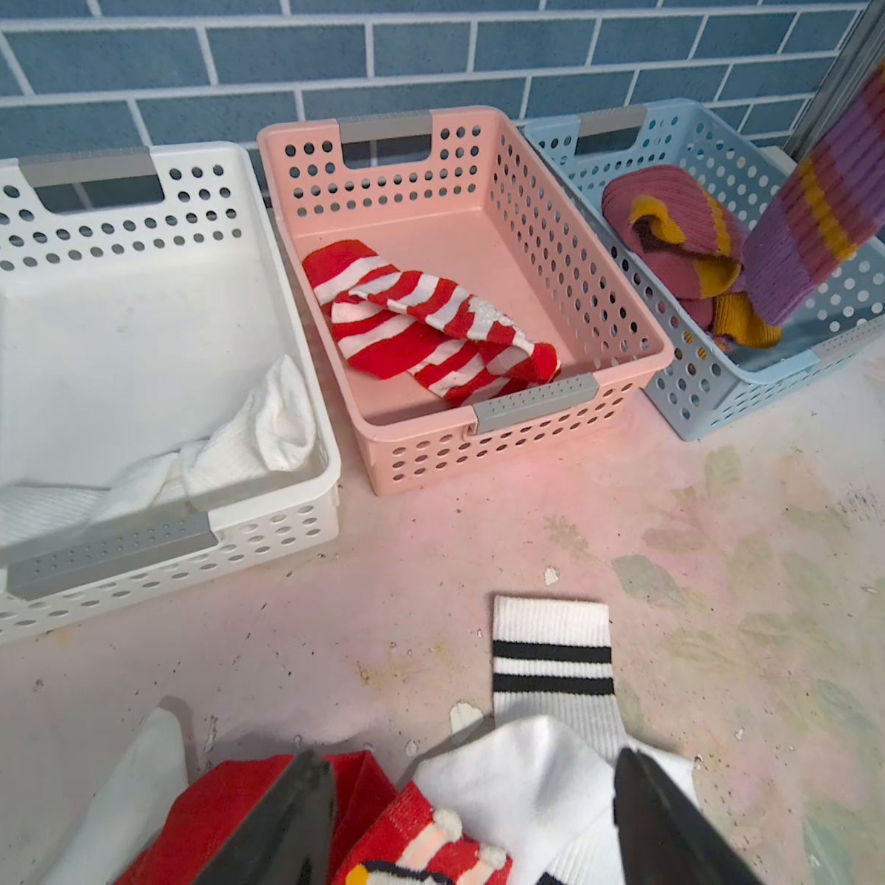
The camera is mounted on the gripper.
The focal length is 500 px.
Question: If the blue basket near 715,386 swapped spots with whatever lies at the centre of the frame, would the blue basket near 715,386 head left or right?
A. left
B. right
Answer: A

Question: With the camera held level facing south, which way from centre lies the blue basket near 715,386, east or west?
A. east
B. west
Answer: B

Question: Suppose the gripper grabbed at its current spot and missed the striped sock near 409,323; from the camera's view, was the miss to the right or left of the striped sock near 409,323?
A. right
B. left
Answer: A

